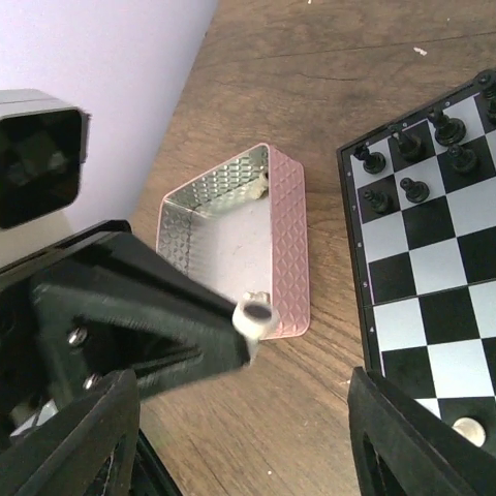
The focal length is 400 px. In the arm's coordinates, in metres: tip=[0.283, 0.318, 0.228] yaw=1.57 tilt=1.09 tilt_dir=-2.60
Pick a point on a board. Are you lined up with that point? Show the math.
Board: at (462, 271)
Spot straight below the gripper: (494, 414)
Error right in the picture ≈ 0.001 m
Error up in the picture ≈ 0.083 m
Picture right, in the arm's axes = (cos(yaw), sin(yaw)) = (cos(1.57), sin(1.57)) = (0.001, 1.000)
Picture up, in the arm's axes = (-sin(yaw), cos(yaw)) = (-1.000, 0.001)
Move = error right × picture right + error up × picture up = 0.001 × (0.001, 1.000) + 0.083 × (-1.000, 0.001) = (-0.083, 0.001) m
Goal = tip + move = (0.283, 0.318) + (-0.083, 0.001) = (0.200, 0.319) m
Distance to move = √((-0.083)² + 0.001²) = 0.083 m
Lined up (within 0.02 m)? 0.083 ≥ 0.02, so no
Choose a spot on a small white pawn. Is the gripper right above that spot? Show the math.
Small white pawn: at (467, 426)
Spot straight below the gripper: (494, 414)
Error right in the picture ≈ -0.014 m
Error up in the picture ≈ -0.006 m
Picture right, in the arm's axes = (cos(yaw), sin(yaw)) = (cos(1.57), sin(1.57)) = (0.001, 1.000)
Picture up, in the arm's axes = (-sin(yaw), cos(yaw)) = (-1.000, 0.001)
Move = error right × picture right + error up × picture up = -0.014 × (0.001, 1.000) + (-0.006) × (-1.000, 0.001) = (0.006, -0.014) m
Goal = tip + move = (0.283, 0.318) + (0.006, -0.014) = (0.289, 0.304) m
Distance to move = √(0.006² + (-0.014)²) = 0.015 m
Lined up (within 0.02 m)? 0.015 < 0.02, so yes
